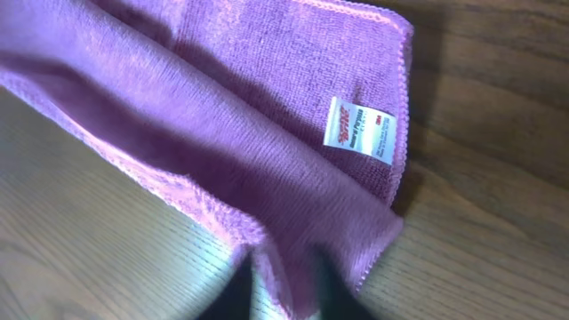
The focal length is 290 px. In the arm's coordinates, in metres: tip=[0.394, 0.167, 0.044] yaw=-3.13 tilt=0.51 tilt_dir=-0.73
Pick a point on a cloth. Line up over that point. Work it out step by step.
Cloth: pixel (190, 84)
Where the gripper would land: (308, 235)
Error right in the picture ≈ -0.064 m
Error up in the picture ≈ 0.067 m
Picture right, in the arm's axes = (cos(yaw), sin(yaw)) = (cos(-3.13), sin(-3.13)) = (-1.000, -0.012)
Picture up, in the arm's axes = (-sin(yaw), cos(yaw)) = (0.012, -1.000)
Move = error right * picture right + error up * picture up = -0.064 * (-1.000, -0.012) + 0.067 * (0.012, -1.000) = (0.065, -0.066) m
Goal = tip + move = (0.394, 0.167) + (0.065, -0.066) = (0.459, 0.101) m
Length of the move = sqrt(0.065^2 + (-0.066)^2) = 0.093 m
Lined up to begin with (within 0.02 m)? 0.093 >= 0.02, so no
